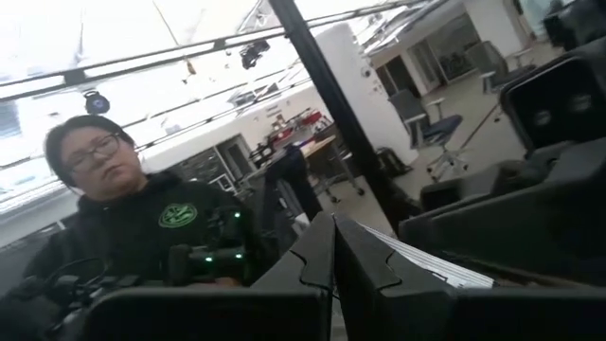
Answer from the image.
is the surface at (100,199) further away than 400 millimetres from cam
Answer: yes
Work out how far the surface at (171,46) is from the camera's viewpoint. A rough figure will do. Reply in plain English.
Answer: About 3634 millimetres.
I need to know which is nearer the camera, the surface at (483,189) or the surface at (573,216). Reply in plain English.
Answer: Going with the surface at (573,216).
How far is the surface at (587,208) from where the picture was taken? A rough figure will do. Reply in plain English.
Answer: Close to 117 millimetres.
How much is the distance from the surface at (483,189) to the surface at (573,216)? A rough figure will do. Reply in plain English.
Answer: About 50 millimetres.
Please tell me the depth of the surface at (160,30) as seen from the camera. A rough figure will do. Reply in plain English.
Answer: Its depth is about 3451 millimetres.
